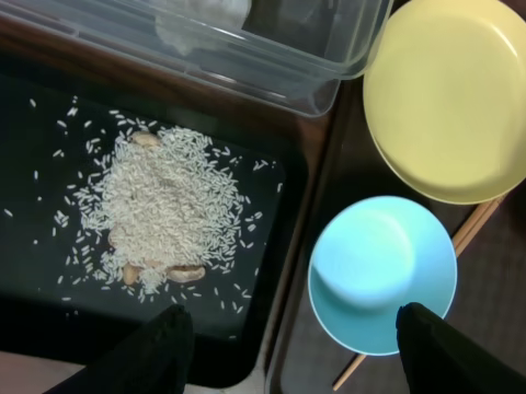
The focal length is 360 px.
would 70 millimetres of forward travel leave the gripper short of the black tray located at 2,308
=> yes
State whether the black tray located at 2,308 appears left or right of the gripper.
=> left
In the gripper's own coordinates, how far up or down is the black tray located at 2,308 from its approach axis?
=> down by 117 millimetres
